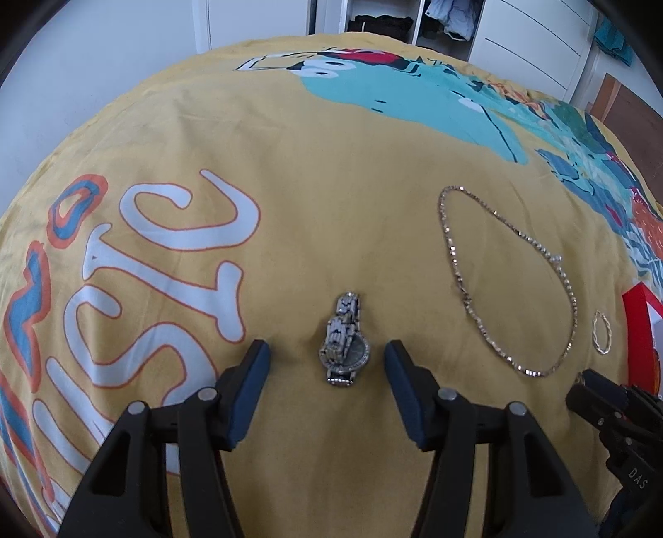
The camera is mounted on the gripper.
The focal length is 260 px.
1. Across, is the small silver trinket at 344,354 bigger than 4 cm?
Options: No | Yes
No
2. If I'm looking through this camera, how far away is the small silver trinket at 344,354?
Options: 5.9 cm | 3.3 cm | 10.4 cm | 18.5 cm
10.4 cm
